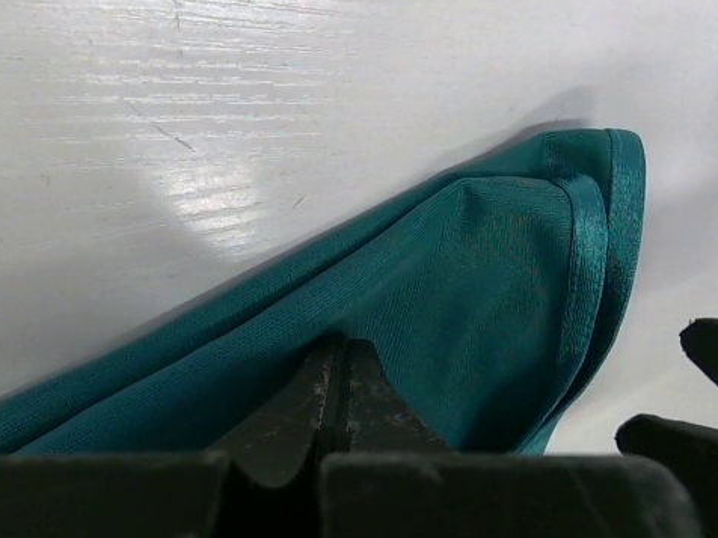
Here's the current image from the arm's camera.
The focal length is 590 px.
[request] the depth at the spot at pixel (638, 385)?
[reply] 11.0 in
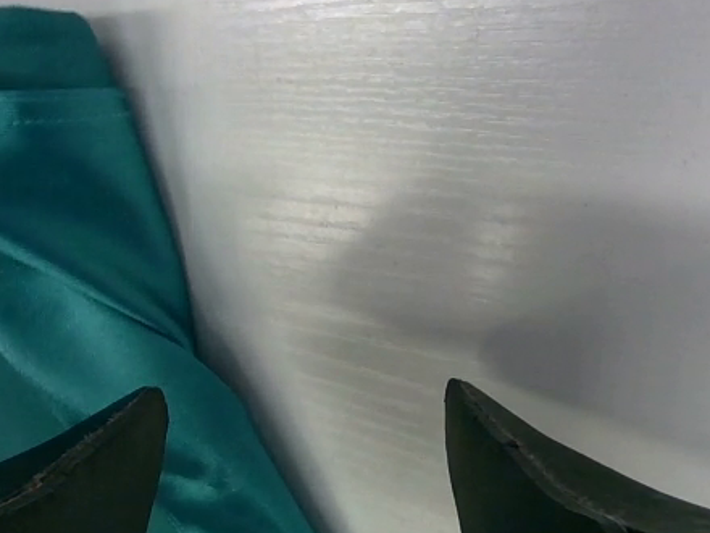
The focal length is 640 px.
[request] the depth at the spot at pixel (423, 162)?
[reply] 5.8 in
